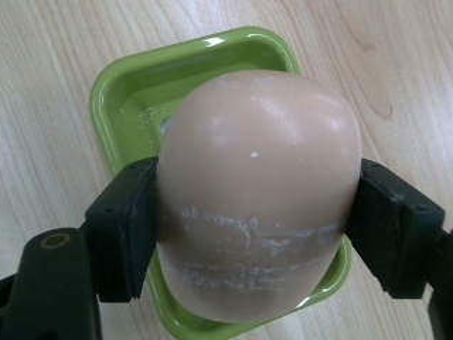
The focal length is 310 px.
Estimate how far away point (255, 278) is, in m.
0.08
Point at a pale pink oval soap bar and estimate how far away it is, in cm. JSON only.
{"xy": [259, 159], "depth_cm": 7.4}
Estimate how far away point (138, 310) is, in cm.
16.2
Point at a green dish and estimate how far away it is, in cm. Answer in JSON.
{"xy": [142, 84], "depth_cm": 14.0}
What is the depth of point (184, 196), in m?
0.08
